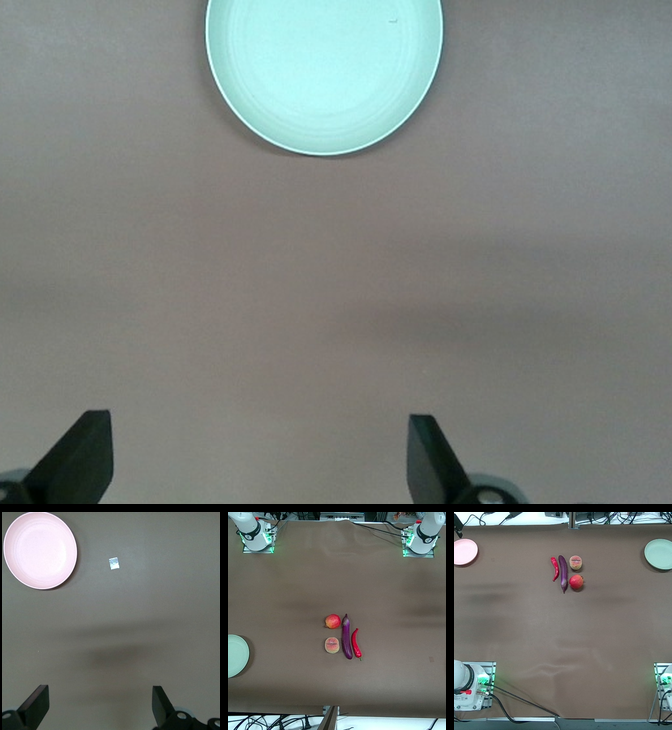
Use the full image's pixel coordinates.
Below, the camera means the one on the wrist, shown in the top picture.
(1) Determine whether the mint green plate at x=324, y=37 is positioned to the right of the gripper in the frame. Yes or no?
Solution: Yes.
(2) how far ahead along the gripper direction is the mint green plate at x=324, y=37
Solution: 14.3 in.
